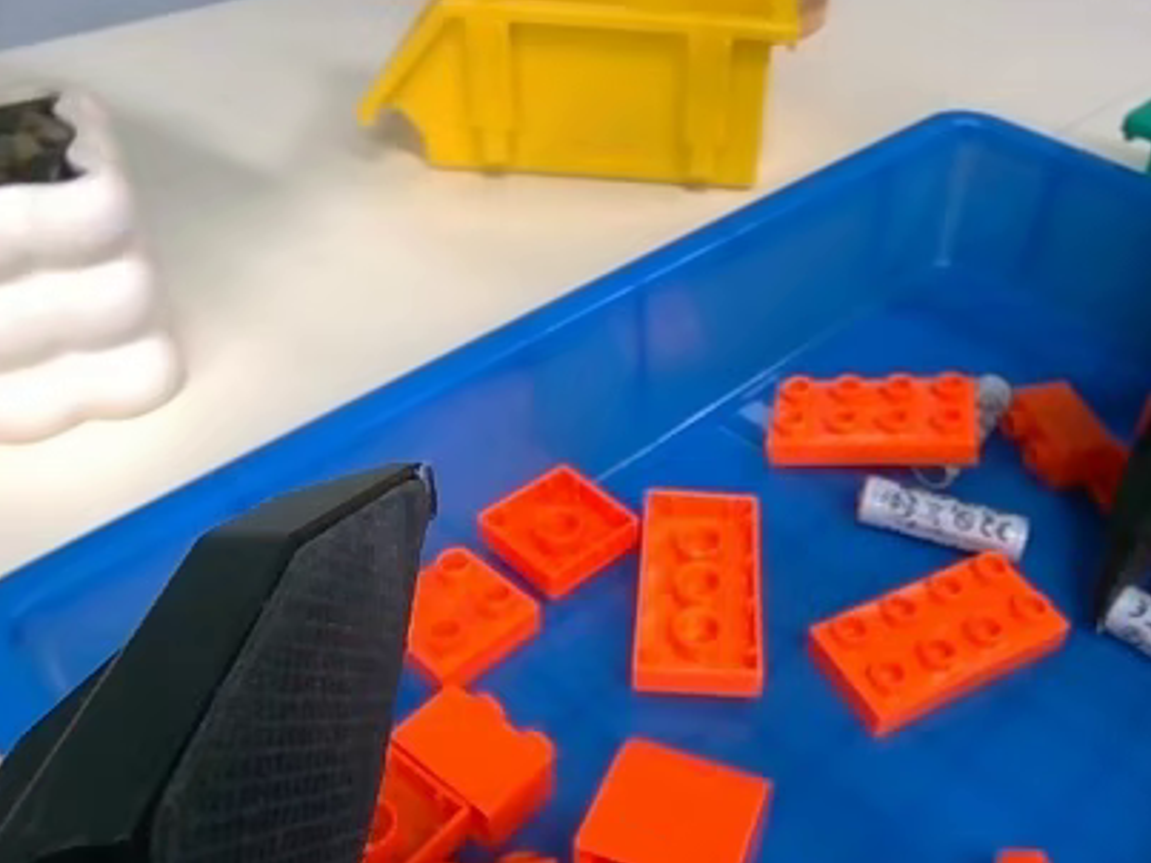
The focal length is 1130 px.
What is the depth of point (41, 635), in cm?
21.0
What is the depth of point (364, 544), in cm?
8.5
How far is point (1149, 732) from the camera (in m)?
0.264
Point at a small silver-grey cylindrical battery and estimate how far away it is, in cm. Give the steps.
Pixel: (935, 518)
Edge pixels: (859, 497), (1025, 540)
Size in pixels = √((1025 − 859)² + (540 − 497)²) = 171 px
True size ≈ 4.5 cm
Distance = focal length × true size ÷ size in pixels = 1130 × 4.5 ÷ 171 = 29.7 cm
